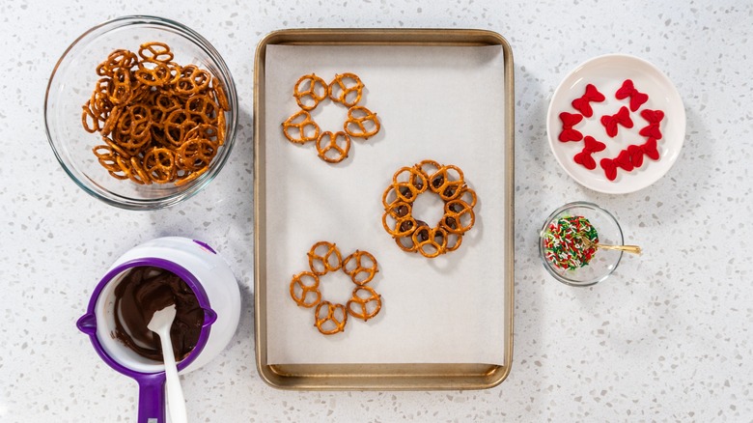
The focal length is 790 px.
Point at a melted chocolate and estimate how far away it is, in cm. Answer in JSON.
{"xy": [151, 300], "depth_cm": 72.1}
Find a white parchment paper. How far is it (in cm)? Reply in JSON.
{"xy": [352, 205], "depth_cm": 76.2}
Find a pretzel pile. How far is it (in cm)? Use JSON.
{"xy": [154, 116], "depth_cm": 70.2}
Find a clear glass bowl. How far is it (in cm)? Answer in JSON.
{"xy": [81, 89], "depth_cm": 71.9}
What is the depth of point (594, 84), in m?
0.778
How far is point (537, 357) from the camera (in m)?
0.788
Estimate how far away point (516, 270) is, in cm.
78.2
